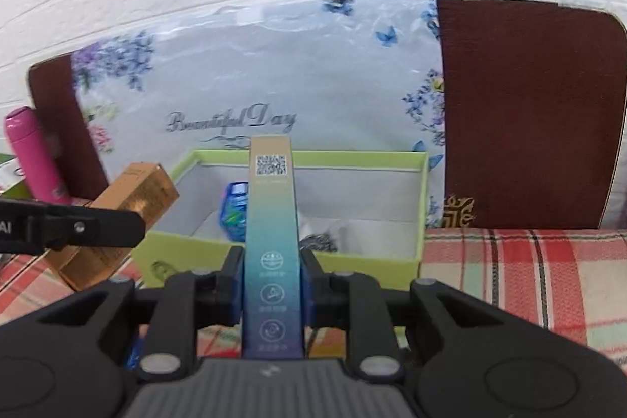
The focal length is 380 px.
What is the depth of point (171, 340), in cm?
6.4
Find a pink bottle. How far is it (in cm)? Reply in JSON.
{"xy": [32, 154], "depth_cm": 54.7}
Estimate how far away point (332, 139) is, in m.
0.393
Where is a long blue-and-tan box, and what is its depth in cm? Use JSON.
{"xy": [271, 242], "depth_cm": 13.3}
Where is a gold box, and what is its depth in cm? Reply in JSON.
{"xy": [144, 191], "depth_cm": 18.7}
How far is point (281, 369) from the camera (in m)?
0.056
